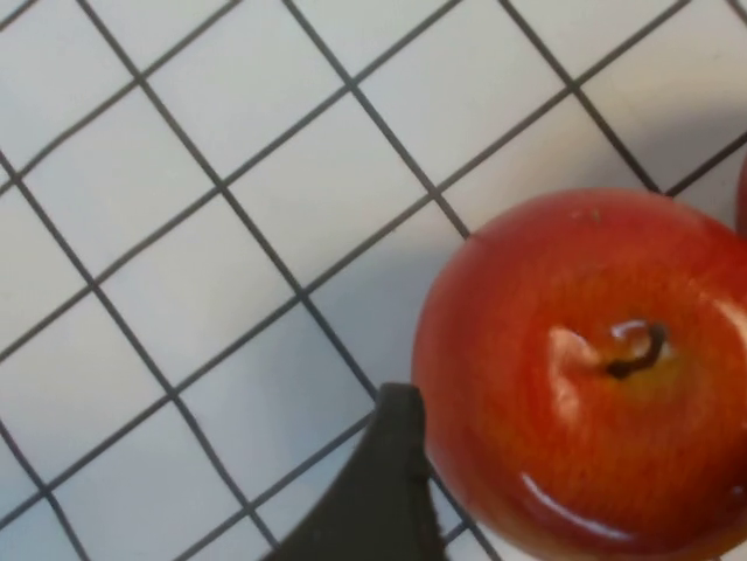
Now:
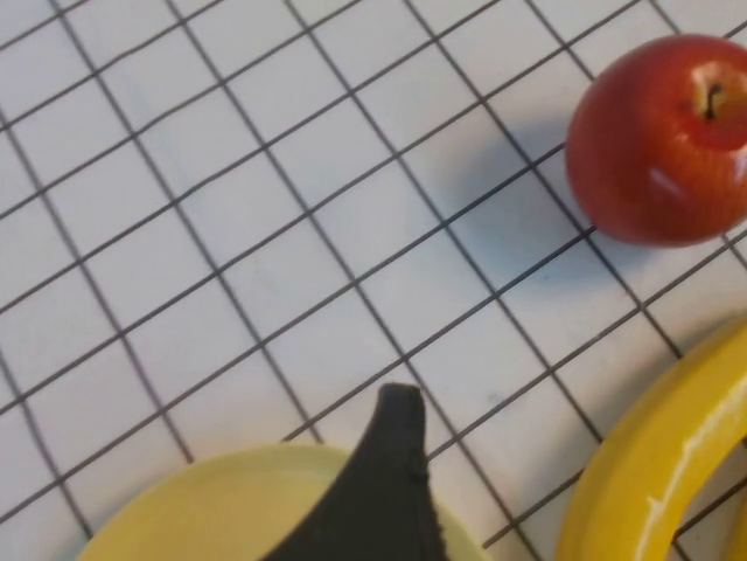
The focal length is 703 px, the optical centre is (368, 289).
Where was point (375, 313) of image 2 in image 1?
hidden
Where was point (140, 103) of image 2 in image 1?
[32, 115]
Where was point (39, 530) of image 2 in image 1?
out of view
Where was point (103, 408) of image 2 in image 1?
out of view
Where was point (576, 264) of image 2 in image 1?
hidden
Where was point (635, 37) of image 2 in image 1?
out of view
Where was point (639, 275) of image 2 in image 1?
out of view
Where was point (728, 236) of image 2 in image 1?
out of view
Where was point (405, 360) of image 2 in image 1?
[469, 525]
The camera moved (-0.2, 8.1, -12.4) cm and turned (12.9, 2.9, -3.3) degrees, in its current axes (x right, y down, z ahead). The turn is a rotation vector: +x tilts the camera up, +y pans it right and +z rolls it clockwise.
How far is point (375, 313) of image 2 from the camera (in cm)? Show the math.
Match in image 1: hidden, so can't triangulate
Depth ≈ 31.0 cm
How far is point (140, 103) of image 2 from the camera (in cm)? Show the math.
Match in image 1: (32, 115)
Lens distortion: small
Without the rotation = (32, 115) rotated by (-12.9, -2.9, 3.3) degrees = (5, 255)
Parallax in y = 255 − 103 = 152 px
Pixels from centre = 255 − 289 = -34 px
Depth = (focal length × move down − pixels from centre × move ahead) / parallax = (703 × 8.1 − (-34) × (-12.4)) / 152 = (5694.3 − 421.6) / 152 = 5272.7 / 152 = 34.7 cm
